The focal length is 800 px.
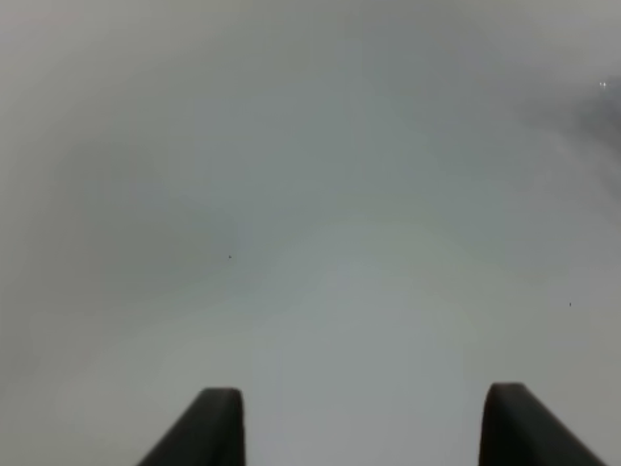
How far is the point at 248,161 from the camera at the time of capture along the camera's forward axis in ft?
1.449

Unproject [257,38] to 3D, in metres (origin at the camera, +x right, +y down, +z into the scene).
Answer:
(-0.033, -0.122, 0.506)

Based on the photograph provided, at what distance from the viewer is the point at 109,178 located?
43.4 centimetres

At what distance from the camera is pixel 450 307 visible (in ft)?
1.255

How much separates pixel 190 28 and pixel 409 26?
0.457 ft

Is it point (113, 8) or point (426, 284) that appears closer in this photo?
point (426, 284)

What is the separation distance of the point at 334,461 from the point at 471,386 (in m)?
0.071

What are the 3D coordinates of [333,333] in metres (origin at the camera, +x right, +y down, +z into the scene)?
(0.011, 0.047, 0.374)

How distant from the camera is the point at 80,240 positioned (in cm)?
40.9

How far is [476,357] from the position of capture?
0.366m

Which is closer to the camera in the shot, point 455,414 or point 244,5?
point 455,414

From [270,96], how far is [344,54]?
5.8 centimetres

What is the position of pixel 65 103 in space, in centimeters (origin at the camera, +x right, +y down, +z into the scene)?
(-14.1, -7.5, 47.0)

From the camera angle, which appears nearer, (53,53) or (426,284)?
(426,284)

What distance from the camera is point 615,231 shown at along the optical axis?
411 millimetres

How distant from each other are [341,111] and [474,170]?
0.086 m

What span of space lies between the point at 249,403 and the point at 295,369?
26 millimetres

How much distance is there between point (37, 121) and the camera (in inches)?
18.14

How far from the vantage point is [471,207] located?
42.1 centimetres

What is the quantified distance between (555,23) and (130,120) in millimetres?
275

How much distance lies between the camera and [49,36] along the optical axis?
0.506 metres
